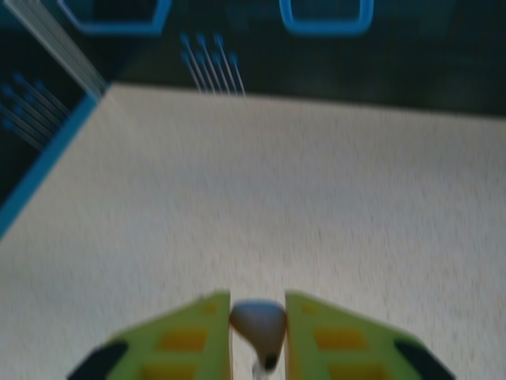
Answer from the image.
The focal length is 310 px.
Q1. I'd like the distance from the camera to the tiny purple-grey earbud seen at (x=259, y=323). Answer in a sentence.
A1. From where the picture was taken, the tiny purple-grey earbud seen at (x=259, y=323) is about 8.4 centimeters away.

